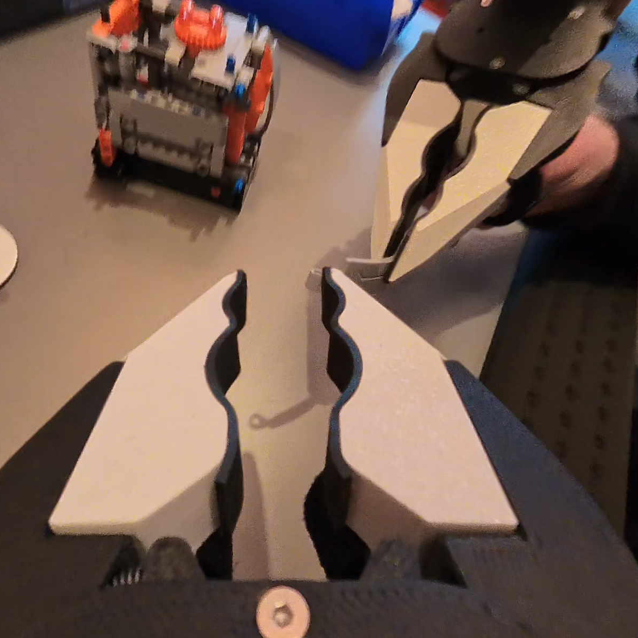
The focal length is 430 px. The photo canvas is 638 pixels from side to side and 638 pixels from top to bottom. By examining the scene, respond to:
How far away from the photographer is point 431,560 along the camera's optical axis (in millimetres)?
64

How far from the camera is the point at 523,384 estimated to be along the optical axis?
0.287 metres

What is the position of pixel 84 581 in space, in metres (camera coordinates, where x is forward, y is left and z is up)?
(0.054, 0.031, -0.034)

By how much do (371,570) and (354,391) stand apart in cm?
3.5

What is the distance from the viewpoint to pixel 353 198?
363 mm

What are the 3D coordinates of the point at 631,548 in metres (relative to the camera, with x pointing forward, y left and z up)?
(0.261, -0.176, -0.131)

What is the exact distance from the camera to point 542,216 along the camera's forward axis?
0.327 metres

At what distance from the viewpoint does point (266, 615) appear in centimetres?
5.0

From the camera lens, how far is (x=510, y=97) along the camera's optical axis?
21.2cm

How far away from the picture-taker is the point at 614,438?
0.286 meters

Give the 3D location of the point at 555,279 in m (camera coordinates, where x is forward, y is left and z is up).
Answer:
(0.353, -0.182, 0.031)

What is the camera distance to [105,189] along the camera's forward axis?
28.8cm

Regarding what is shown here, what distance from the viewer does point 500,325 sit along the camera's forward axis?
0.330 m
